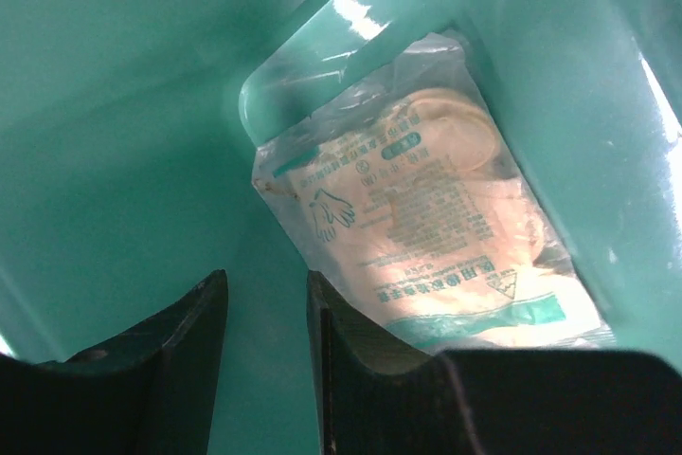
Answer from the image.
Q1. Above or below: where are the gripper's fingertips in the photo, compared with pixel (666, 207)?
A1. Below.

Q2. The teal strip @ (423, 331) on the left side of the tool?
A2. No.

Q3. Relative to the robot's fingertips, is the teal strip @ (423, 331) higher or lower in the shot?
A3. Lower.

